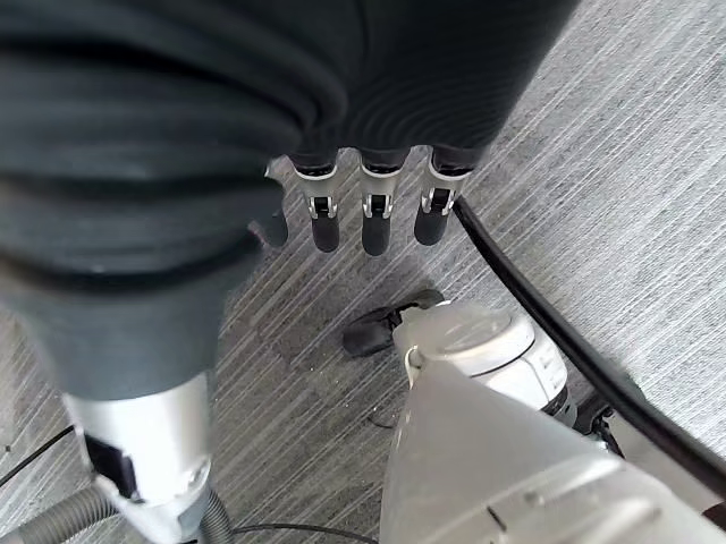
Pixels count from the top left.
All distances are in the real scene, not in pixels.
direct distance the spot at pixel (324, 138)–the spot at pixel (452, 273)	45.8 cm.
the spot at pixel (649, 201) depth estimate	49.0 cm.
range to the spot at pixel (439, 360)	23.8 cm.
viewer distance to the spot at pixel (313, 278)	53.8 cm.
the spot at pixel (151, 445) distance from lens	6.4 cm.
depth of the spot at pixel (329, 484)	58.3 cm.
